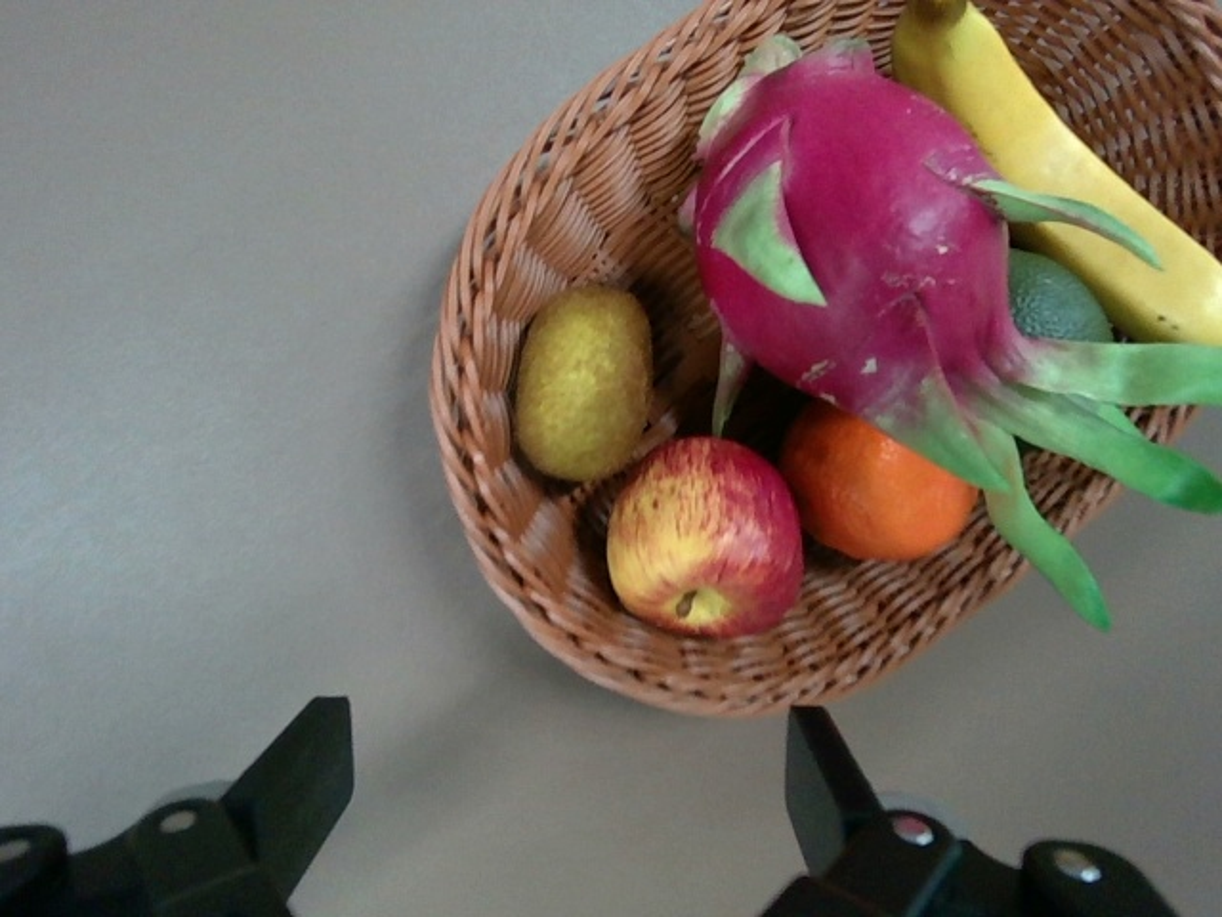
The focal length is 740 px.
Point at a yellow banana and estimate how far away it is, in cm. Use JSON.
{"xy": [1068, 170], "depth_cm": 28.5}
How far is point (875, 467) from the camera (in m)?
0.265
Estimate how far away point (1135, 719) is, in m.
0.404
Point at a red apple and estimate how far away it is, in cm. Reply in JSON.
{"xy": [703, 537], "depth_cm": 24.7}
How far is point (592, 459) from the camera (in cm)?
25.5
